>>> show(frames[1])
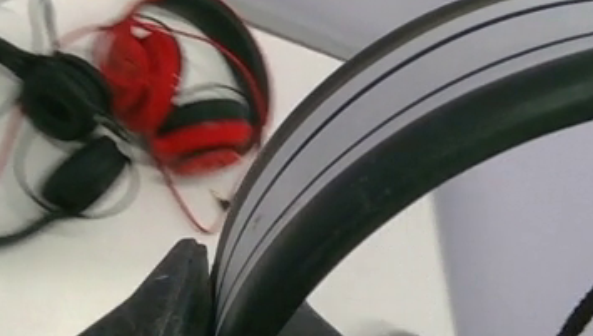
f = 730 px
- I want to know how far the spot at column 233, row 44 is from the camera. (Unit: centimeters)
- 72.1 cm
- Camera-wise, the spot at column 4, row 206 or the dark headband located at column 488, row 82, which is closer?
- the dark headband located at column 488, row 82
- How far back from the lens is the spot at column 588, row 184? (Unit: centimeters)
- 89.0 cm
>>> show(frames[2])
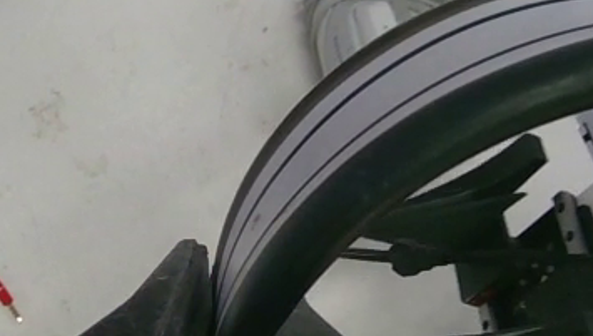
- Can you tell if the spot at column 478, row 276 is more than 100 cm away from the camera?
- no
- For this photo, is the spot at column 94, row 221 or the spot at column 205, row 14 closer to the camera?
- the spot at column 94, row 221
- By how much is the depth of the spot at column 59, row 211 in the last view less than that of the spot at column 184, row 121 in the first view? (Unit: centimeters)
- 9.2 cm
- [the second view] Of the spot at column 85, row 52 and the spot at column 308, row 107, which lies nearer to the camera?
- the spot at column 308, row 107
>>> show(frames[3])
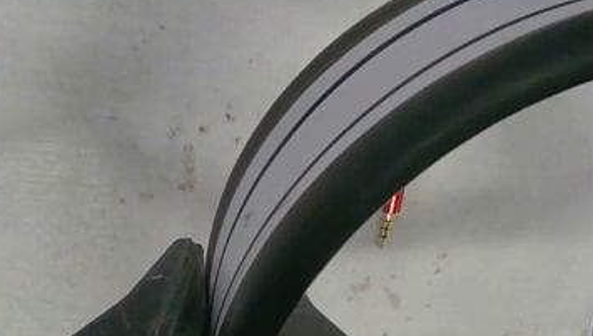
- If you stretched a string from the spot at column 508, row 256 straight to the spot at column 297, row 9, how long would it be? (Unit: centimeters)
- 13.8 cm
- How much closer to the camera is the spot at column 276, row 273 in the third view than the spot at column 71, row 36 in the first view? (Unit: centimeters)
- 51.8 cm
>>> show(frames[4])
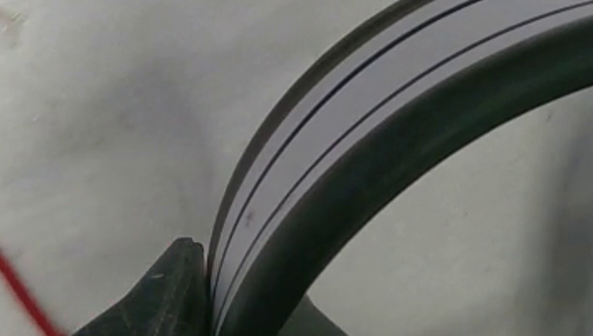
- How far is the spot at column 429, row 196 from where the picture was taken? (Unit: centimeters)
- 20.1 cm
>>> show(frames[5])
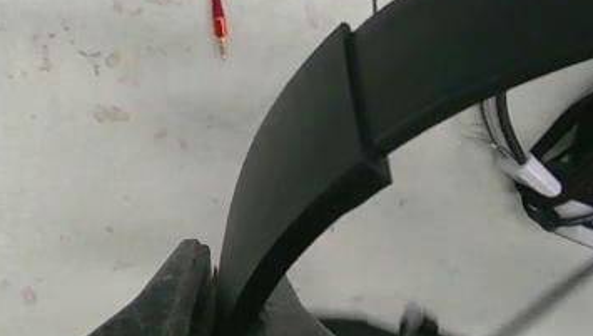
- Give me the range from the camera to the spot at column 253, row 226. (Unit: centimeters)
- 9.5 cm
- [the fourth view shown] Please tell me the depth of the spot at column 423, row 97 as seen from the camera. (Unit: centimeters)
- 8.6 cm
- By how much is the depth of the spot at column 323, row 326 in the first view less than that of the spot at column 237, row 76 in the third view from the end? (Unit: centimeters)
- 12.4 cm
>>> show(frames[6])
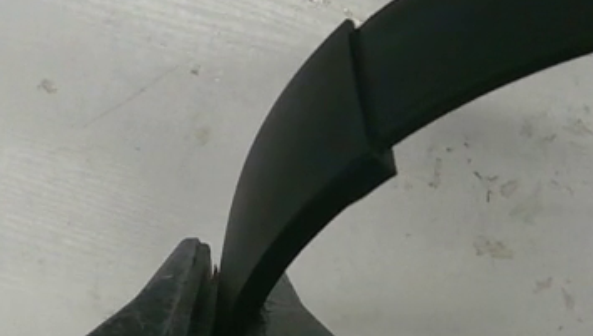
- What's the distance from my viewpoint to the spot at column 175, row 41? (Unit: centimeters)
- 34.8 cm
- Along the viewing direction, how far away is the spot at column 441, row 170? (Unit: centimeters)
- 37.0 cm
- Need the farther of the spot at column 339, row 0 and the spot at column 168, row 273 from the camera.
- the spot at column 339, row 0
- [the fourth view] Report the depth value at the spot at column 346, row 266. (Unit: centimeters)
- 20.0 cm
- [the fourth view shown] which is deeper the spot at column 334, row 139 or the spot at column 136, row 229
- the spot at column 136, row 229
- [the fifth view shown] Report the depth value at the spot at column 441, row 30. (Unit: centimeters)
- 8.0 cm
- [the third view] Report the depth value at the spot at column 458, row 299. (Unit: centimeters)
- 29.0 cm
